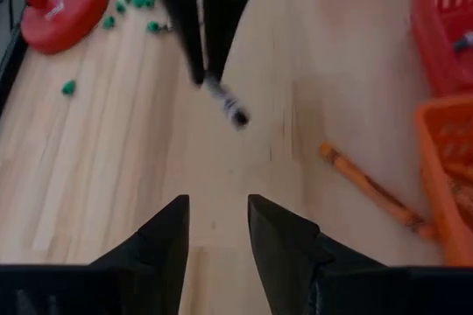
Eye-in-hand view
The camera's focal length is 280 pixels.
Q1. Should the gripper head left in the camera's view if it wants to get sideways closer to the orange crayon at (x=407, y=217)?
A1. no

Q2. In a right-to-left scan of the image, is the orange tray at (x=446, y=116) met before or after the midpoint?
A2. before

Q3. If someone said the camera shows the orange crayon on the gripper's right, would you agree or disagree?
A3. agree

